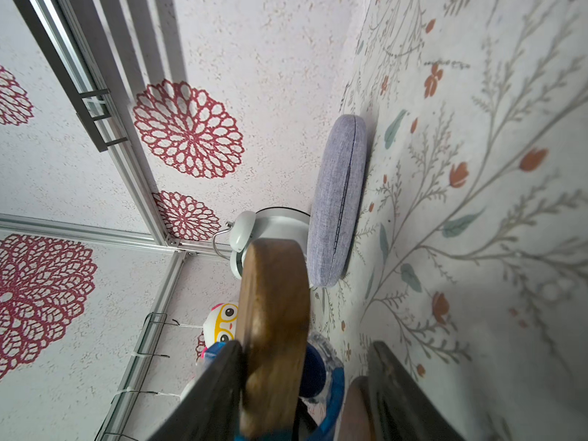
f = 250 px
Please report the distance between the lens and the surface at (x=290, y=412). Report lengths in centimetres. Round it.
Approximately 9 centimetres.
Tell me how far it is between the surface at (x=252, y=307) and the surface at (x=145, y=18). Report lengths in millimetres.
Approximately 448 millimetres.
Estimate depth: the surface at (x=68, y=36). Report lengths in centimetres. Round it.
Approximately 35 centimetres.
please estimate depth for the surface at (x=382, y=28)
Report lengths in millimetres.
Approximately 226 millimetres.
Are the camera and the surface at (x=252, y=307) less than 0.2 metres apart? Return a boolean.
True
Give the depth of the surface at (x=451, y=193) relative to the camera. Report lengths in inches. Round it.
Approximately 4 inches.
